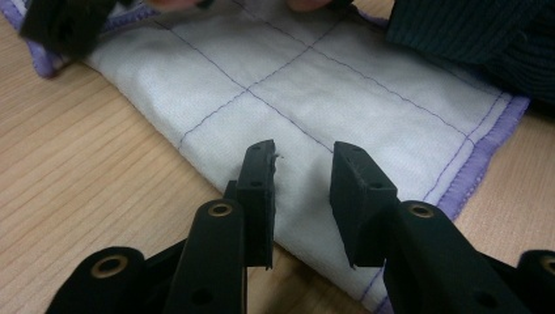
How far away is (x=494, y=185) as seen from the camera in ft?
0.391

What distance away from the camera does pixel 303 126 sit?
0.416 feet

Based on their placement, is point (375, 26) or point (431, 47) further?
point (375, 26)

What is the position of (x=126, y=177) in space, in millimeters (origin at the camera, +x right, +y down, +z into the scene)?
(-61, 8, 113)

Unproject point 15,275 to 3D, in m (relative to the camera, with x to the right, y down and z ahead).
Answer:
(-0.087, 0.039, 0.094)

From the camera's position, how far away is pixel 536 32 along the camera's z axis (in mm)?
119

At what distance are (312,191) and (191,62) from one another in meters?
0.090

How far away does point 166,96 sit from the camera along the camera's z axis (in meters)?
0.127

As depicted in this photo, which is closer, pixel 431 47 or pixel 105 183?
pixel 105 183

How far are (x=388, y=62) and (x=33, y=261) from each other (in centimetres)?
17.2

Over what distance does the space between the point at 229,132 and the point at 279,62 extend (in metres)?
0.051

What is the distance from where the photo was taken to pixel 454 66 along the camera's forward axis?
0.483ft

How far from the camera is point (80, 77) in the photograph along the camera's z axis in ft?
0.459

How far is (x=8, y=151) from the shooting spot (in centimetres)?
11.7

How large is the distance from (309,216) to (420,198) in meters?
0.048

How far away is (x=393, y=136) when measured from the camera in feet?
0.406

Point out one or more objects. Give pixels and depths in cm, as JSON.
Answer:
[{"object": "dark ribbed sleeve", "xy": [478, 39], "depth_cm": 12.7}]

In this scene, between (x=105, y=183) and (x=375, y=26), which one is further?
(x=375, y=26)
